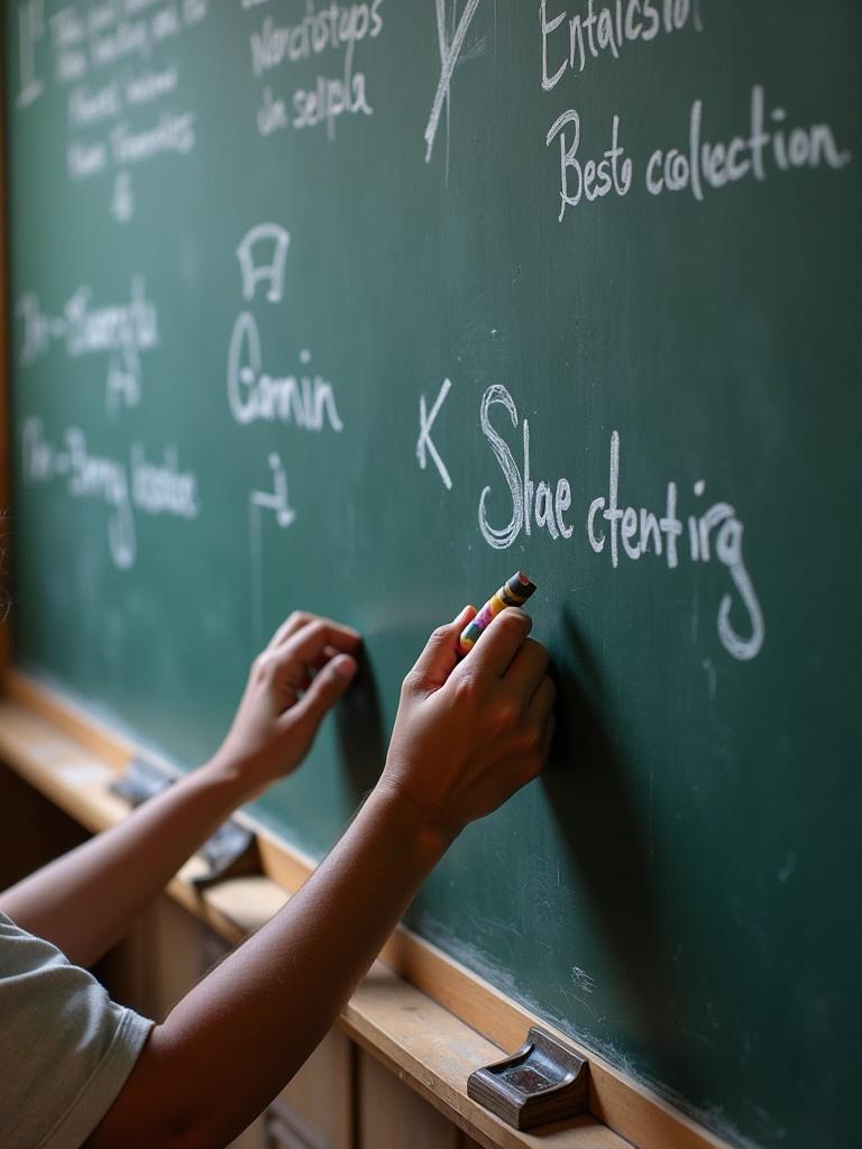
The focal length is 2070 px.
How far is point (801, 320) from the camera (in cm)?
91.0
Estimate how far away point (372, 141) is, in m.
1.22
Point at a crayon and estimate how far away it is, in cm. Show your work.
Pixel: (494, 607)
Opposite edges: (459, 646), (526, 577)
Span in the image = sqrt((526 - 459)^2 + (646 - 577)^2) = 96 px
Physical span ≈ 5.0 cm
Distance from the camera = focal length * physical span / span in the image = 2070 * 5.0 / 96 = 107.8 cm
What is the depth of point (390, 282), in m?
1.21
